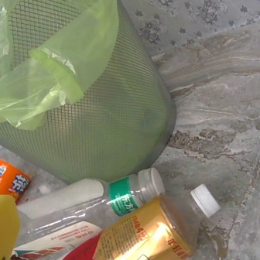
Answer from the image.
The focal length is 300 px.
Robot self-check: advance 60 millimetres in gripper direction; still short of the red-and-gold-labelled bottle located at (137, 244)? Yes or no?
Yes.
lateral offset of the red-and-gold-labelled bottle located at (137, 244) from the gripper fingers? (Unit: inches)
Maybe 1 inch to the left.
